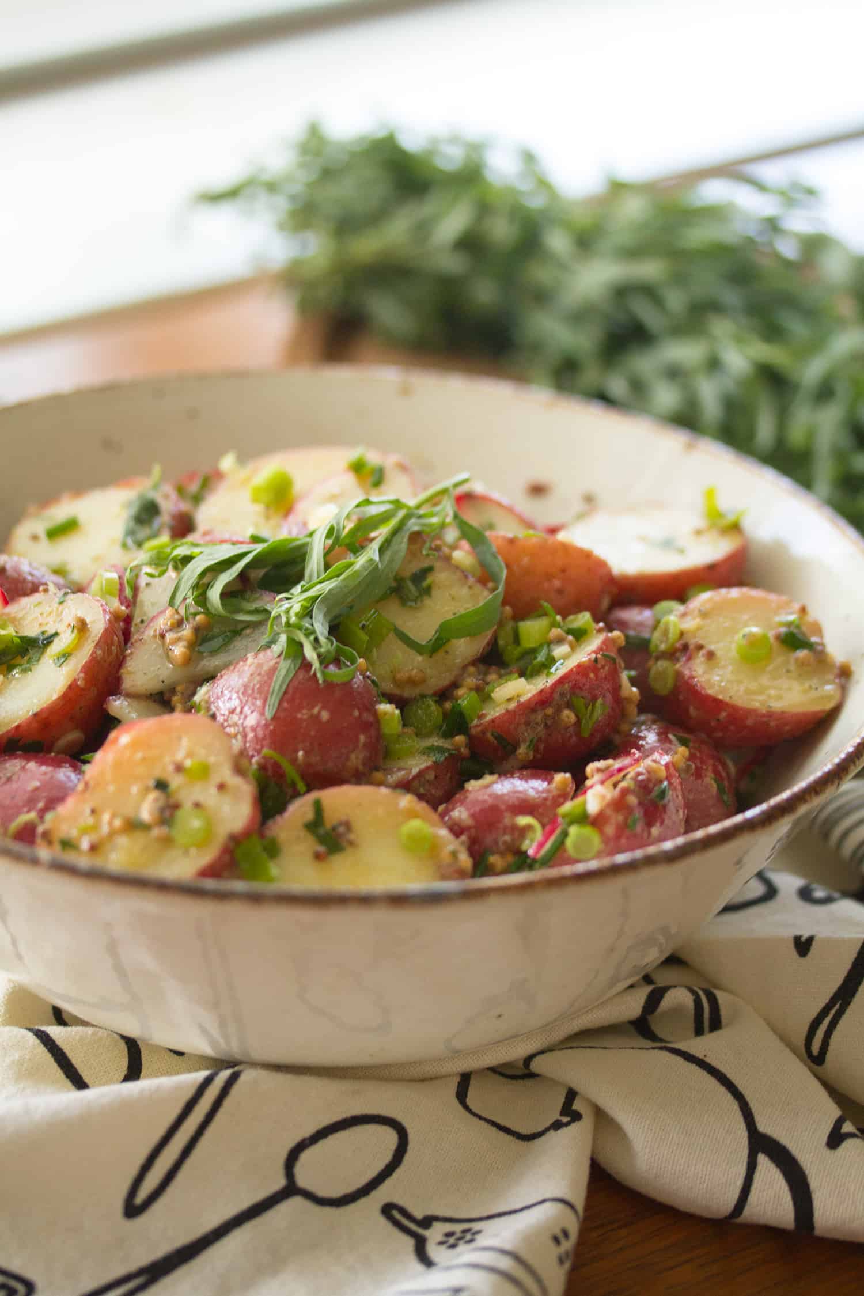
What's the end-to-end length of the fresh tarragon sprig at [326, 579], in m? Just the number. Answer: 0.084
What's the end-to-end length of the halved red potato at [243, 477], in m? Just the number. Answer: 0.052
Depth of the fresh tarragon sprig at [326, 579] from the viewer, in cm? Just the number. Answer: 40.9
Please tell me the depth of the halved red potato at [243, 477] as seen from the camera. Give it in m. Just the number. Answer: 0.491
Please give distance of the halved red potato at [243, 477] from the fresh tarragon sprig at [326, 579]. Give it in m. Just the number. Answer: 0.091
